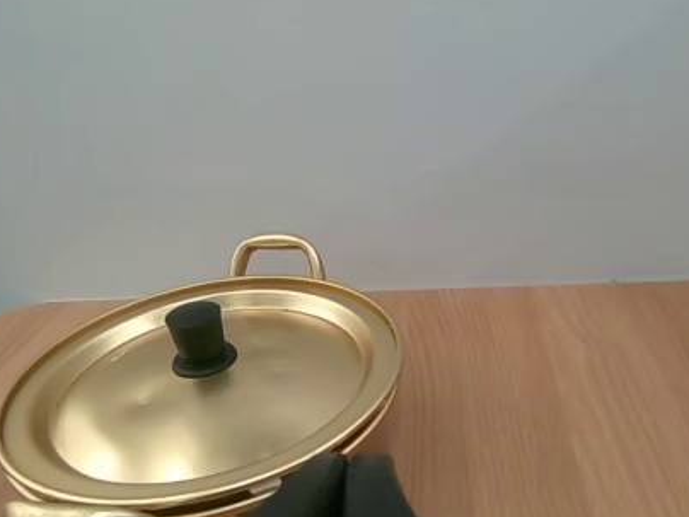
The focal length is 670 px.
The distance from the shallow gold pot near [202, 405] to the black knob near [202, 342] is 1 inch.
